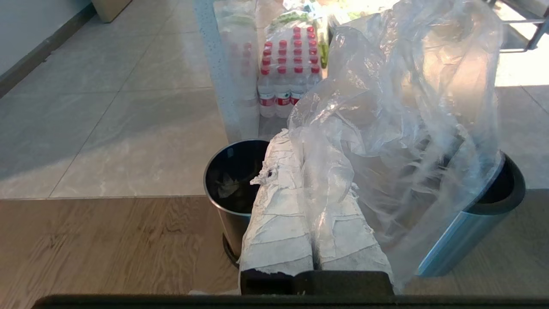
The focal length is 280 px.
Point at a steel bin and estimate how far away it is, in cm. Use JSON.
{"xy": [493, 215], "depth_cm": 49.4}
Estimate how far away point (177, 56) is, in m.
1.522
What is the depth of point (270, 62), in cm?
103.1
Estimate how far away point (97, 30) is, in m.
1.825
